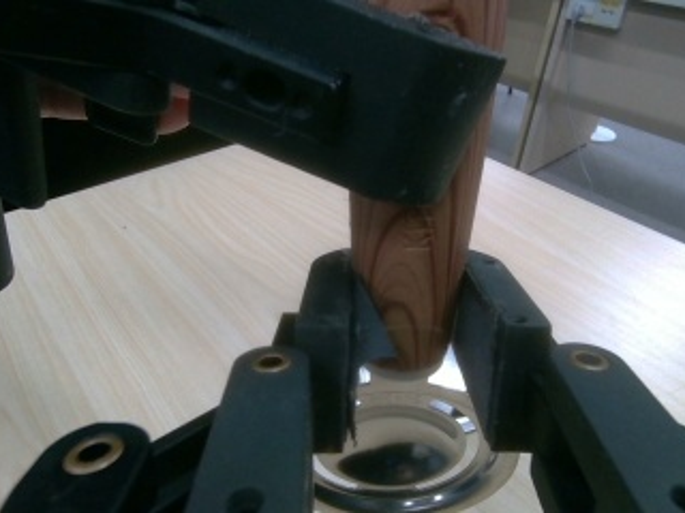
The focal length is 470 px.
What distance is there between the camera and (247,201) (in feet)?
1.578

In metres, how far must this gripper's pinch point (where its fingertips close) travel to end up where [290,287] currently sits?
0.277

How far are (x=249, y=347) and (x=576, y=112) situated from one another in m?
1.967

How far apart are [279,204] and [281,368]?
41.6cm

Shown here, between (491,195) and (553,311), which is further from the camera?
(491,195)

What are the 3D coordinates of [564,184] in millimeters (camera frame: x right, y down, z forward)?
(918, -297, 1885)

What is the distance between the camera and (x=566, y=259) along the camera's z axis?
0.415m

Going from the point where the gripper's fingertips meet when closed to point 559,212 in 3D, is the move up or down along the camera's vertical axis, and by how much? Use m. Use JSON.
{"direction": "up", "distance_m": 0.052}

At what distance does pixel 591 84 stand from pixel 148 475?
1.846 metres

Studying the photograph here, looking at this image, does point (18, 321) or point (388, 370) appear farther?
point (18, 321)

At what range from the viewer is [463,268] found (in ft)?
0.317

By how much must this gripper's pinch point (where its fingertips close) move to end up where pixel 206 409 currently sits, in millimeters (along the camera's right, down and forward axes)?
(-98, 90, 183)

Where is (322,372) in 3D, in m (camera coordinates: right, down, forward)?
(-0.003, 0.020, 0.078)

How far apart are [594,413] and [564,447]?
1.2cm

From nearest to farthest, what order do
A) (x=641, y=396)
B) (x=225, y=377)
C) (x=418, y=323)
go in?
(x=641, y=396), (x=418, y=323), (x=225, y=377)

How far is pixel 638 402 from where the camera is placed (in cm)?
6.1

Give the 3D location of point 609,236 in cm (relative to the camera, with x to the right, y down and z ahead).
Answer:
(26.3, -2.0, 44.6)

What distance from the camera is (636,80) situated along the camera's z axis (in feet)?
4.842

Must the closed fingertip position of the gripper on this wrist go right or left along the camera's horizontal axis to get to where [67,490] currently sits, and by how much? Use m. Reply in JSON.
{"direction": "left", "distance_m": 0.045}

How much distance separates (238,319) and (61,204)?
0.834 feet

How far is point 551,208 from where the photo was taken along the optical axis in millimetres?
483

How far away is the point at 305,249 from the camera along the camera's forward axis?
1.385 ft

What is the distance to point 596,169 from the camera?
201.0 cm

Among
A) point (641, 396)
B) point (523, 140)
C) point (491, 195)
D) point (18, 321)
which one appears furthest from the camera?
point (523, 140)

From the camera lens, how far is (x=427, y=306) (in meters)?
0.095

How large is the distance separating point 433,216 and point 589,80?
179.1 cm
